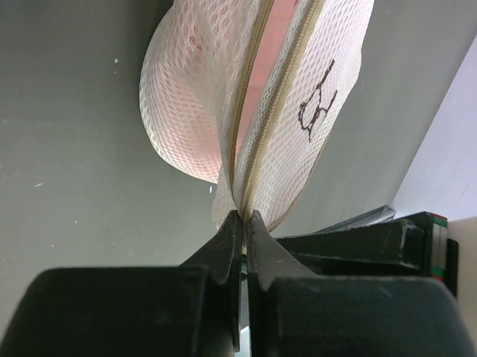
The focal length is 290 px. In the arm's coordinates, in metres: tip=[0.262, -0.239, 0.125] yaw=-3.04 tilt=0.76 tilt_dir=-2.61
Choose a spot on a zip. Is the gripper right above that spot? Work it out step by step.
Zip: pixel (249, 193)
Going straight down, the gripper lands at: (152, 146)
Gap right in the image ≈ -0.002 m
Gap up in the image ≈ 0.019 m (measured in the arm's xy plane; from this camera angle, the point appears below the landing spot)
Image right, in the arm's axes = (cos(yaw), sin(yaw)) = (cos(-3.04), sin(-3.04)) = (-0.995, -0.101)
Image up, in the arm's axes = (-sin(yaw), cos(yaw)) = (0.101, -0.995)
Move = gap right * image right + gap up * image up = -0.002 * (-0.995, -0.101) + 0.019 * (0.101, -0.995) = (0.004, -0.019) m
New position = tip + move = (0.262, -0.239) + (0.004, -0.019) = (0.266, -0.258) m
Distance to move = sqrt(0.004^2 + (-0.019)^2) = 0.019 m
Lined up (within 0.02 m)? 0.019 < 0.02, so yes
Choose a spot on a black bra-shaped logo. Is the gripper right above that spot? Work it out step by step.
Black bra-shaped logo: pixel (320, 109)
Going straight down, the gripper lands at: (152, 146)
Gap right in the image ≈ 0.052 m
Gap up in the image ≈ 0.045 m
Image right, in the arm's axes = (cos(yaw), sin(yaw)) = (cos(-3.04), sin(-3.04)) = (-0.995, -0.101)
Image up, in the arm's axes = (-sin(yaw), cos(yaw)) = (0.101, -0.995)
Move = gap right * image right + gap up * image up = 0.052 * (-0.995, -0.101) + 0.045 * (0.101, -0.995) = (-0.047, -0.050) m
New position = tip + move = (0.262, -0.239) + (-0.047, -0.050) = (0.215, -0.289) m
Distance to move = sqrt((-0.047)^2 + (-0.050)^2) = 0.069 m
Lined up (within 0.02 m)? 0.069 >= 0.02, so no
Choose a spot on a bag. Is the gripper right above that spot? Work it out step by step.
Bag: pixel (247, 79)
Going straight down, the gripper lands at: (152, 146)
Gap right in the image ≈ 0.012 m
Gap up in the image ≈ 0.065 m
Image right, in the arm's axes = (cos(yaw), sin(yaw)) = (cos(-3.04), sin(-3.04)) = (-0.995, -0.101)
Image up, in the arm's axes = (-sin(yaw), cos(yaw)) = (0.101, -0.995)
Move = gap right * image right + gap up * image up = 0.012 * (-0.995, -0.101) + 0.065 * (0.101, -0.995) = (-0.005, -0.066) m
New position = tip + move = (0.262, -0.239) + (-0.005, -0.066) = (0.257, -0.305) m
Distance to move = sqrt((-0.005)^2 + (-0.066)^2) = 0.066 m
Lined up (within 0.02 m)? 0.066 >= 0.02, so no
